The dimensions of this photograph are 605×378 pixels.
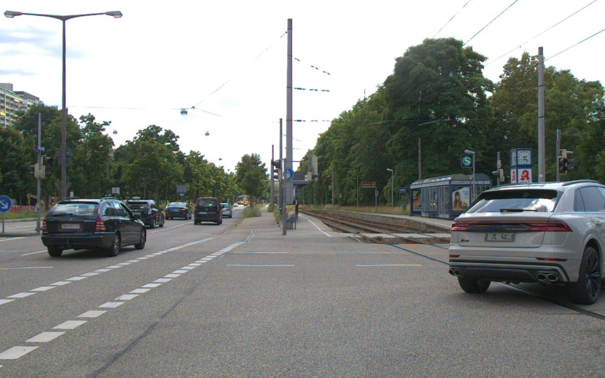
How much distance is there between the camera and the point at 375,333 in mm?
7145

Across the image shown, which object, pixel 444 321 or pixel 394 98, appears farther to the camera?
pixel 394 98

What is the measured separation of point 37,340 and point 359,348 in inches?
132

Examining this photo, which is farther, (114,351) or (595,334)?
(595,334)

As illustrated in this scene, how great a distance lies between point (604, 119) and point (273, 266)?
6713cm

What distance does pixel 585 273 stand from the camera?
8721 millimetres

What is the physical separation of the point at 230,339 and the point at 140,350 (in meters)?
0.95

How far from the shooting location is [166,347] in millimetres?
6604

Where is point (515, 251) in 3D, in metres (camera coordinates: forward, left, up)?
(8.76, -2.86, -0.80)

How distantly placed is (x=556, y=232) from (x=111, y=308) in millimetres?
6035

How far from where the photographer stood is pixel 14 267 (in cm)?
1413

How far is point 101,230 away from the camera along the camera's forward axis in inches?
611

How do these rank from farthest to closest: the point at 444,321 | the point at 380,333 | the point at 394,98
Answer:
1. the point at 394,98
2. the point at 444,321
3. the point at 380,333

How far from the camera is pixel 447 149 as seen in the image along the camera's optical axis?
240 ft

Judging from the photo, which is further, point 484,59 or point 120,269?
point 484,59

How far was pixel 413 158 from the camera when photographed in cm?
7527

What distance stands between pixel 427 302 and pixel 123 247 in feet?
34.0

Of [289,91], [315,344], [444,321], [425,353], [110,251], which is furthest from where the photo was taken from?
[289,91]

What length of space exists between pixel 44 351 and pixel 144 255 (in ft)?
35.5

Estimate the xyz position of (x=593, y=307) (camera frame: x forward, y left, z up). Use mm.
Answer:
(8854, -3950, -1532)

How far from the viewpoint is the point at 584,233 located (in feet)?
28.8

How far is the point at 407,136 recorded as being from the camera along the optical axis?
73.3 m

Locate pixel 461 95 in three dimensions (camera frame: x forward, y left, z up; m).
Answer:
(75.54, -18.39, 10.34)
